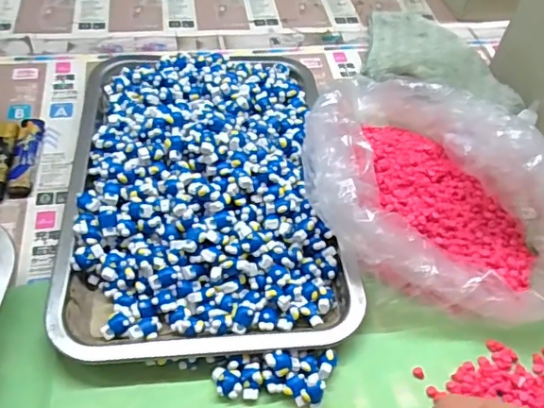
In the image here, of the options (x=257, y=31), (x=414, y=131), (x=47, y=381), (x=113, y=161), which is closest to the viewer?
(x=47, y=381)

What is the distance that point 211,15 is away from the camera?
23.87 inches

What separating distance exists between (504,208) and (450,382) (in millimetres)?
153

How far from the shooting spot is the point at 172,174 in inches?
15.73

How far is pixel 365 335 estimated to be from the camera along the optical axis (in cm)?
36.4

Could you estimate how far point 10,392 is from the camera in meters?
0.326

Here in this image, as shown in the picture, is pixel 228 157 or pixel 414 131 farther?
pixel 414 131

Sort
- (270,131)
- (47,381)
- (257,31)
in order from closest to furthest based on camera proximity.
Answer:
(47,381) → (270,131) → (257,31)

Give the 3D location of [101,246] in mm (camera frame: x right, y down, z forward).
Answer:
(-119, 29, 371)

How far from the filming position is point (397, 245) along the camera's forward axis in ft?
1.156

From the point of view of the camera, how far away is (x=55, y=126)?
0.474 metres

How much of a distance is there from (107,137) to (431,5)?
45.6 centimetres

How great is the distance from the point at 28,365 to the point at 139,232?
0.110 meters

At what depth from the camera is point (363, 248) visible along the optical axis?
359 mm

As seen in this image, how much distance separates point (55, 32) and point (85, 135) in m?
0.182

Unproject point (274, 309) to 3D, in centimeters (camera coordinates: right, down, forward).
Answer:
(0.2, 7.2, 36.2)

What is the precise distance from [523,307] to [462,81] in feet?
0.844

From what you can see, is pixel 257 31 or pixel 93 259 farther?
pixel 257 31

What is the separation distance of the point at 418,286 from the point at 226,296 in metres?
0.134

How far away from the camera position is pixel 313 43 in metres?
0.588

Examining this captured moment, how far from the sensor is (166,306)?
0.351 metres

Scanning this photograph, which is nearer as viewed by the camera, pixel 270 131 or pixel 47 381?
pixel 47 381

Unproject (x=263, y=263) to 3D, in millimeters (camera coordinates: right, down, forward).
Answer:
(-6, 42, 374)
